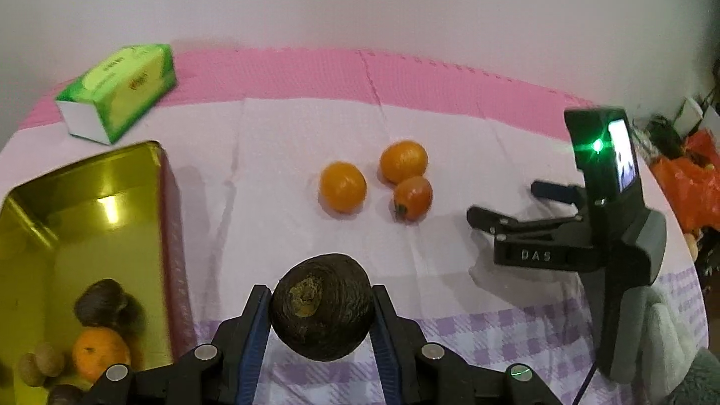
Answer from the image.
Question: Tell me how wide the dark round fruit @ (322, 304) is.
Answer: Just about 3.6 centimetres.

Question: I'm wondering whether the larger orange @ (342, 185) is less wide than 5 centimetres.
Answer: yes

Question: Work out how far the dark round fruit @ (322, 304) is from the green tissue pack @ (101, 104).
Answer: approx 29.4 centimetres

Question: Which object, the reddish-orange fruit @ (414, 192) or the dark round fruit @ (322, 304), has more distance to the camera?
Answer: The reddish-orange fruit is the farther one.

